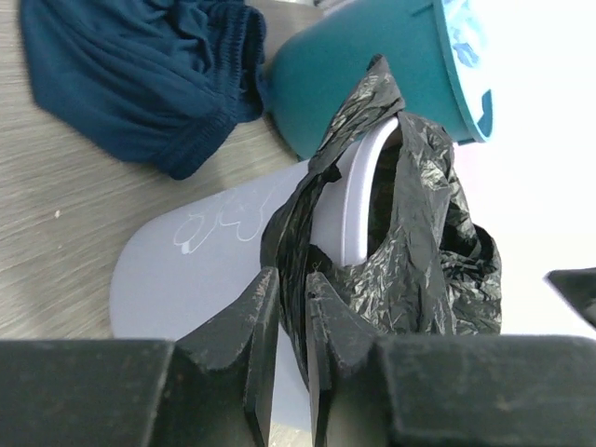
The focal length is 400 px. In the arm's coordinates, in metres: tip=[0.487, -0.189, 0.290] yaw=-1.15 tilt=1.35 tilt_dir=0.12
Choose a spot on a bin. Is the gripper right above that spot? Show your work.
Bin: at (191, 270)
Going straight down, the gripper lands at: (14, 317)
Gap right in the image ~ 0.067 m
Gap up in the image ~ 0.032 m
Image right, in the arm's axes = (cos(yaw), sin(yaw)) = (cos(-1.15), sin(-1.15)) = (0.408, -0.913)
Image up, in the arm's axes = (-sin(yaw), cos(yaw)) = (0.913, 0.408)
Move = gap right * image right + gap up * image up = 0.067 * (0.408, -0.913) + 0.032 * (0.913, 0.408) = (0.057, -0.048) m
New position = tip + move = (0.487, -0.189) + (0.057, -0.048) = (0.544, -0.237) m
Length of the move = sqrt(0.057**2 + (-0.048)**2) = 0.075 m
Lined up (within 0.02 m)? 0.075 >= 0.02, so no
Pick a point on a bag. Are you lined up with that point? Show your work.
Bag: at (424, 251)
Going straight down, the gripper lands at: (14, 317)
Gap right in the image ~ 0.086 m
Gap up in the image ~ 0.023 m
Image right, in the arm's axes = (cos(yaw), sin(yaw)) = (cos(-1.15), sin(-1.15)) = (0.408, -0.913)
Image up, in the arm's axes = (-sin(yaw), cos(yaw)) = (0.913, 0.408)
Move = gap right * image right + gap up * image up = 0.086 * (0.408, -0.913) + 0.023 * (0.913, 0.408) = (0.056, -0.069) m
New position = tip + move = (0.487, -0.189) + (0.056, -0.069) = (0.543, -0.258) m
Length of the move = sqrt(0.056**2 + (-0.069)**2) = 0.089 m
Lined up (within 0.02 m)? 0.089 >= 0.02, so no
